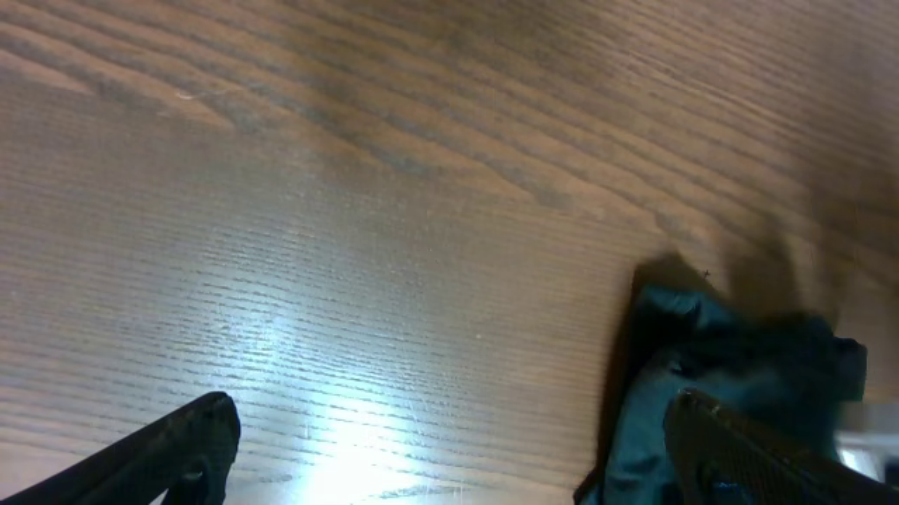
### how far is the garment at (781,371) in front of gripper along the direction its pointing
Approximately 140 mm.

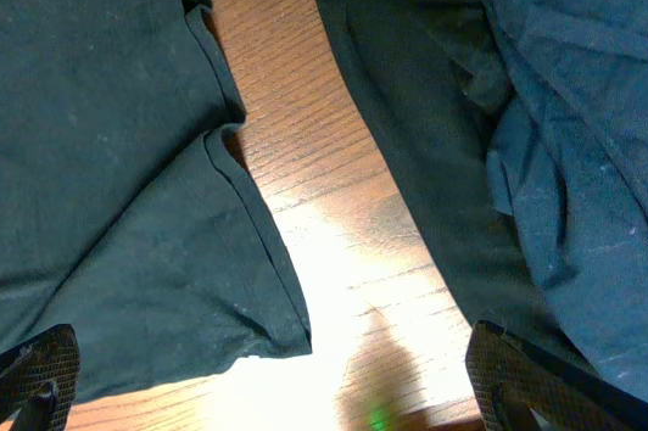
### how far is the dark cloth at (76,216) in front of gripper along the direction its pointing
Approximately 173 mm.

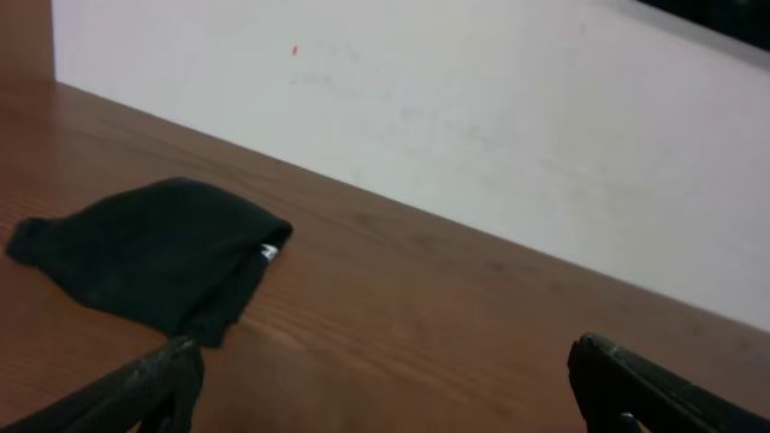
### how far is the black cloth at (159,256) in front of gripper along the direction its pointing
Approximately 195 mm.

